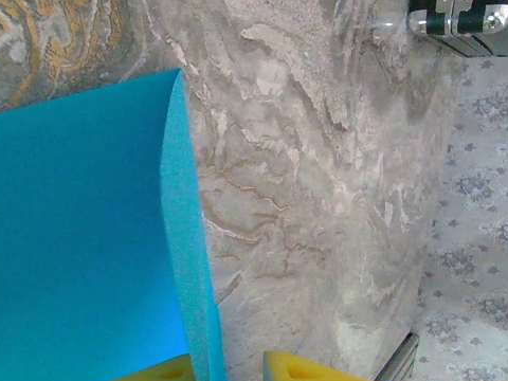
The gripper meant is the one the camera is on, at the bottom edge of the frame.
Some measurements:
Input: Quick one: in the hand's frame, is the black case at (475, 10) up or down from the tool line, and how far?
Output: Up by 8.0 centimeters
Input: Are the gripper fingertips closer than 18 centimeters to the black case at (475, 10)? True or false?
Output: False
